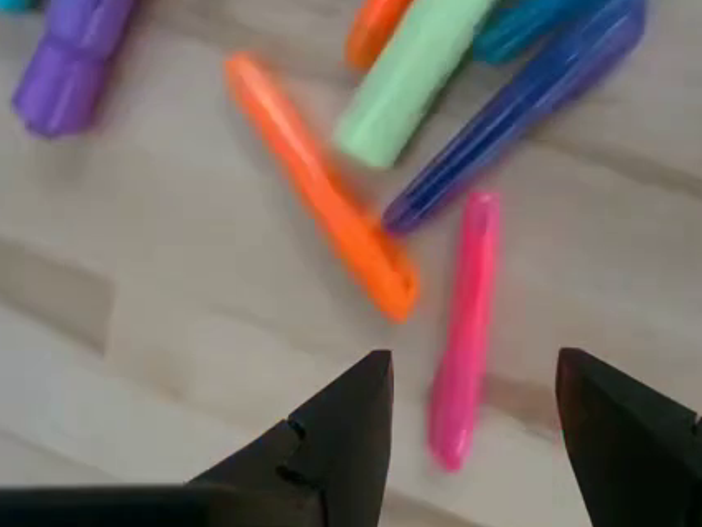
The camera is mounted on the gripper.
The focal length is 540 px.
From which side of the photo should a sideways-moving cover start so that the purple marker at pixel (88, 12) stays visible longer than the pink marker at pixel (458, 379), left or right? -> Right.
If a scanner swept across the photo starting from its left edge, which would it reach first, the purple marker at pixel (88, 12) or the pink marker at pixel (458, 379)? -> The purple marker.
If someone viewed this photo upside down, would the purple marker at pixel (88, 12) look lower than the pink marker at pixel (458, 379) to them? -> Yes.
